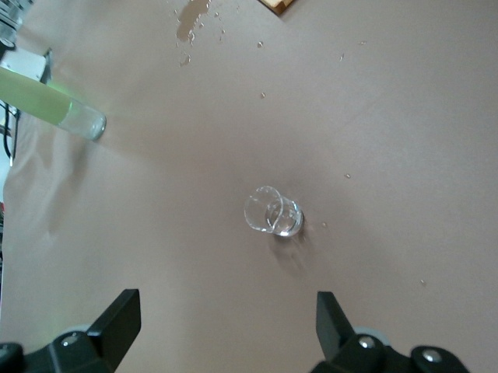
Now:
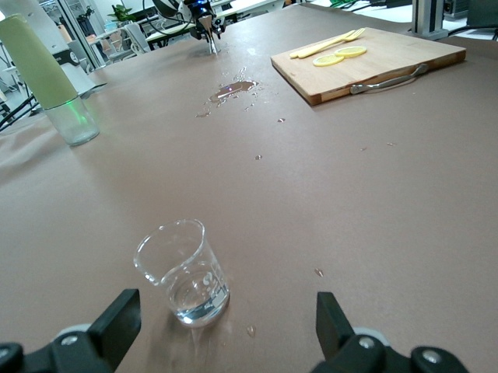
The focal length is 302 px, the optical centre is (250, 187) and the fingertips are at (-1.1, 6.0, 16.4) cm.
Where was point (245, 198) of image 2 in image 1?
[273, 138]
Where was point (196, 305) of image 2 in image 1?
[290, 227]
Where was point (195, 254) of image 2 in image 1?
[282, 206]
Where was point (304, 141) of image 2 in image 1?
[291, 63]
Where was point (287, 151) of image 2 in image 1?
[282, 81]
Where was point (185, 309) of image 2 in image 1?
[285, 230]
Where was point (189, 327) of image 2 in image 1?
[289, 237]
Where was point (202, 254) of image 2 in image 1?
[285, 204]
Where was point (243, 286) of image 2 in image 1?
[306, 202]
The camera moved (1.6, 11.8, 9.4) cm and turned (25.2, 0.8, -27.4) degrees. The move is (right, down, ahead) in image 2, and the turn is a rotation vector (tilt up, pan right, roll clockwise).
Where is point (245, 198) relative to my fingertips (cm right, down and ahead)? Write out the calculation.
Same point in image 1: (273, 138)
Lens distortion: small
Without the rotation = (273, 138) rotated by (-25.2, -0.8, 27.4) degrees = (258, 284)
Disparity in y = 284 - 198 = 86 px
Pixels from centre = 284 - 187 = 97 px
Depth = (focal length * move down - pixels from centre * move ahead) / disparity = (302 * 11.8 - 97 * 9.4) / 86 = (3563.6 - 911.8) / 86 = 2651.8 / 86 = 30.8 cm
Right of the camera = (x - centre x) * depth / focal length = (245 - 250) * 30.8 / 302 = -0.5 cm
Down from the camera = (y - centre y) * depth / focal length = (198 - 187) * 30.8 / 302 = 1.1 cm
Offset = (right, down, depth) - fingertips = (-0.5, 1.1, 30.8) - (-1.1, 6.0, 16.4) = (0.6, -4.9, 14.4) cm
Is that point where the fingertips would close? no
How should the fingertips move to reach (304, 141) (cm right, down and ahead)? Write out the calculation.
Same point in image 1: (291, 63)
Lens distortion: small
Without the rotation = (291, 63) rotated by (-25.2, -0.8, 27.4) degrees = (303, 227)
Disparity in y = 227 - 141 = 86 px
Pixels from centre = 227 - 187 = 40 px
Depth = (focal length * move down - pixels from centre * move ahead) / disparity = (302 * 11.8 - 40 * 9.4) / 86 = (3563.6 - 376) / 86 = 3187.6 / 86 = 37.1 cm
Right of the camera = (x - centre x) * depth / focal length = (304 - 250) * 37.1 / 302 = 6.6 cm
Down from the camera = (y - centre y) * depth / focal length = (141 - 187) * 37.1 / 302 = -5.7 cm
Offset = (right, down, depth) - fingertips = (6.6, -5.7, 37.1) - (-1.1, 6.0, 16.4) = (7.7, -11.7, 20.7) cm
Is that point where the fingertips would close? no
